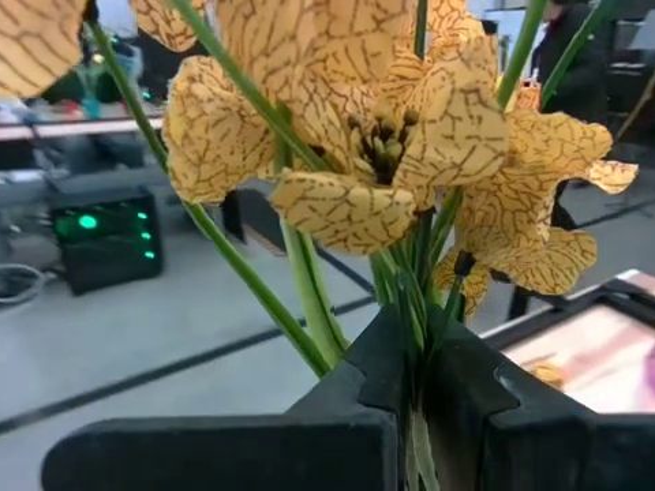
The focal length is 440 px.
[request] What is the true 3D distance from the spot at pixel column 116, row 272 to the spot at pixel column 249, row 315?
[reply] roughly 0.87 m
[request] what is distance of the spot at pixel column 264, row 374 to the camera
[reply] roughly 1.90 m
[request] Say how far the spot at pixel column 164, row 235 is from the spot at pixel column 333, row 446.
[reply] roughly 3.43 m
[request] How much farther away does the spot at pixel column 56, row 124 sit than the spot at pixel column 333, row 446?
[reply] roughly 2.36 m
[request] Please give distance of the spot at pixel column 644, row 120 from the spot at pixel column 56, row 124.
[reply] roughly 4.99 m
[request] What's the camera's distance to the spot at pixel column 116, row 272?
[reply] roughly 2.61 m
[request] Range to the spot at pixel column 164, row 235?
[reply] roughly 3.26 m
